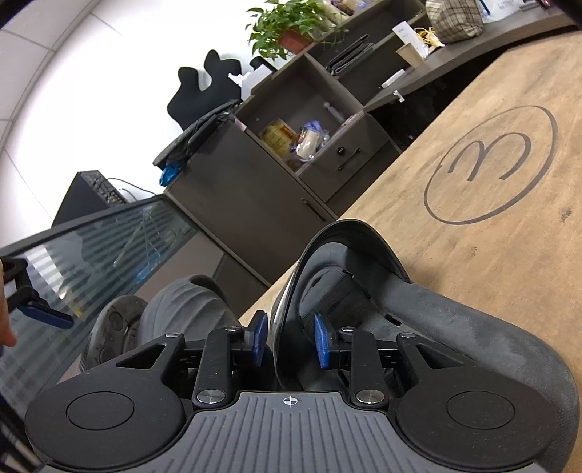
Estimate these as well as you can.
Query: At what distance from the camera does the grey slide sandal near (455, 328) appear?
Result: 9.7cm
Query: Need to know the nearer one: the point at (126, 164) or the wooden table near (491, 247).
Result: the wooden table near (491, 247)
Query: Compute the depth of the point at (307, 242) in camera coordinates.
Result: 111.9cm
Query: what's the real distance the wooden table near (491, 247) to the grey slide sandal near (455, 328)
Result: 7.0cm
Query: What distance separates the point at (399, 138) from the camera?
Result: 112.1cm
Query: What distance is there between the point at (318, 200) and the point at (378, 130)?
Result: 39.1cm
